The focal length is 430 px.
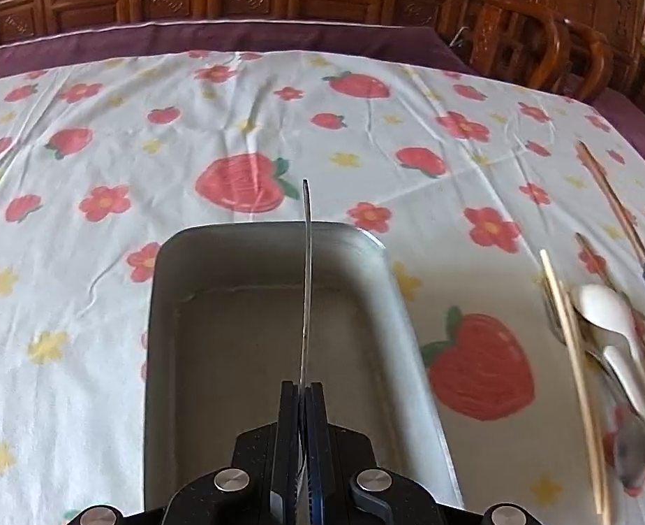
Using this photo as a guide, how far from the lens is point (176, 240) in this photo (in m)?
0.213

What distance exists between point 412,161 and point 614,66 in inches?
55.13

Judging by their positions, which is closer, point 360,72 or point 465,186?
point 465,186

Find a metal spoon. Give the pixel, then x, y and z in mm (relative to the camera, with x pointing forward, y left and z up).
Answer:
(634,453), at (204, -206, -119)

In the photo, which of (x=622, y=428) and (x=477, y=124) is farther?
(x=477, y=124)

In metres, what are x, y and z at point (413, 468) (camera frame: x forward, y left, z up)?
(0.194, -0.047, -0.102)

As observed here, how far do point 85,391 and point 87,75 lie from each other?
0.443 meters

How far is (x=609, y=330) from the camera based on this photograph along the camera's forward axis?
270 millimetres

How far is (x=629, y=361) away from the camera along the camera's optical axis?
263 mm

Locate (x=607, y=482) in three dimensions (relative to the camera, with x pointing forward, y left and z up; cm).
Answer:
(20.0, -18.2, -13.4)

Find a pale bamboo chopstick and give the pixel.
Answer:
(583, 385)

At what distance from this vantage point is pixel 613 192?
43.5cm

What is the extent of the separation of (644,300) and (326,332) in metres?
0.305

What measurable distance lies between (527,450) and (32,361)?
0.296m

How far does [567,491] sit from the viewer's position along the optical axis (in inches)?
7.71

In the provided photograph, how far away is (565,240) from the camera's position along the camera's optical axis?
0.350 meters

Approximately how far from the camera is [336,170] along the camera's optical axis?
363 mm

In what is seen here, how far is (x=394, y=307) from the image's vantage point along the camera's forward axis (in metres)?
0.211

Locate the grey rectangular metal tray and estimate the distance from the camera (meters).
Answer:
[413,343], 0.190 meters

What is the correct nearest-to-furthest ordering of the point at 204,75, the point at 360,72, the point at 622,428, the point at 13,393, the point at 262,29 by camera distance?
the point at 13,393
the point at 622,428
the point at 204,75
the point at 360,72
the point at 262,29
